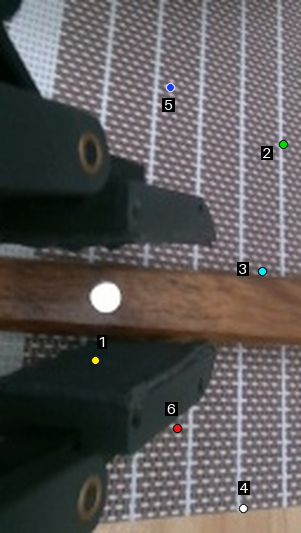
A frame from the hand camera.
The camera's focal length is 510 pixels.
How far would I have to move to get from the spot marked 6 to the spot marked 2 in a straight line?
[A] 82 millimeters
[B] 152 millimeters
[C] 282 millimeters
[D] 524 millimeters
A
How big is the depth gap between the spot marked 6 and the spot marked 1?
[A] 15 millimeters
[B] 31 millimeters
B
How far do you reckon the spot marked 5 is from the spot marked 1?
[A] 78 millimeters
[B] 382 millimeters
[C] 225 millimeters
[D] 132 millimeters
A
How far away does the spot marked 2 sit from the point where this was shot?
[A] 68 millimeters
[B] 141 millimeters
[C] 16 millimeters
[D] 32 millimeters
B
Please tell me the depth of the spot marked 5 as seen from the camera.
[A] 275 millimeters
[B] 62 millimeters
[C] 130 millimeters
C
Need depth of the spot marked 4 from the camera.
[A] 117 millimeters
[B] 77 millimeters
A
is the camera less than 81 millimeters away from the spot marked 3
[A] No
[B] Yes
A
